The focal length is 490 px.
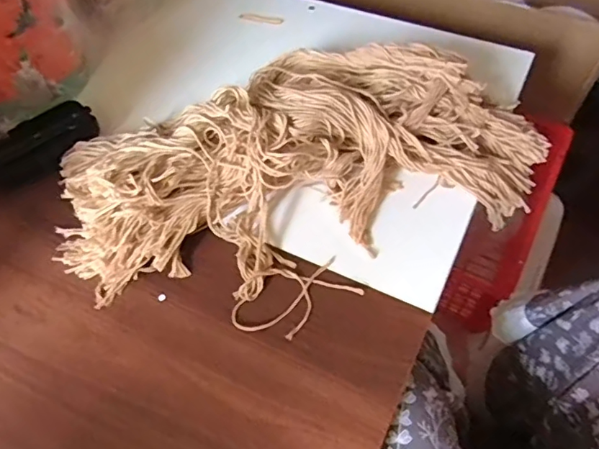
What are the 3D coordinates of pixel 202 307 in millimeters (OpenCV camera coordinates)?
(-74, 63, 374)

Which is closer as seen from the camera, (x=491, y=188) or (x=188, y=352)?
(x=188, y=352)

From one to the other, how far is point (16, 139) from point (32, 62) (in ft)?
0.241

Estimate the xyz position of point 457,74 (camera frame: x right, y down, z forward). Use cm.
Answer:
(13.3, -12.7, 41.9)

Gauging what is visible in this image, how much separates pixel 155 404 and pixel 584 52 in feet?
2.516

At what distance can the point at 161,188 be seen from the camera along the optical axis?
378 millimetres

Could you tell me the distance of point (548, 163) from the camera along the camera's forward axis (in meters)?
0.816

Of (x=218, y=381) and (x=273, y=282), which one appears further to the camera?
(x=273, y=282)

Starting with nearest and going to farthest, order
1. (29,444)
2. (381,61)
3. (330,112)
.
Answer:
1. (29,444)
2. (330,112)
3. (381,61)

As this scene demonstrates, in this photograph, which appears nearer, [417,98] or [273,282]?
[273,282]

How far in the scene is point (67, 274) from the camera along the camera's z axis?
15.46 inches

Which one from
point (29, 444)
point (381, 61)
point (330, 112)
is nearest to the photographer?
point (29, 444)

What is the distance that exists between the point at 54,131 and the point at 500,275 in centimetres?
70.0

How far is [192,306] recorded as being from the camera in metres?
0.375

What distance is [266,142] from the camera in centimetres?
38.6

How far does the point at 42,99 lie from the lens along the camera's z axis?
0.484 meters

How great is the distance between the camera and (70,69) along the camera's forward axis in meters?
0.501

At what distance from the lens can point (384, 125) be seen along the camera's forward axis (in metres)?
0.408

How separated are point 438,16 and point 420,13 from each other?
0.108 ft

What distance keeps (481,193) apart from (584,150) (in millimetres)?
1641

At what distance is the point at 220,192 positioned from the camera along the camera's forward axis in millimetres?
396

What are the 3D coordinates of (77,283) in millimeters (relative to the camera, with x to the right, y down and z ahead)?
(-176, 46, 388)

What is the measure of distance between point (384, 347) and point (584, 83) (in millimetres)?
649
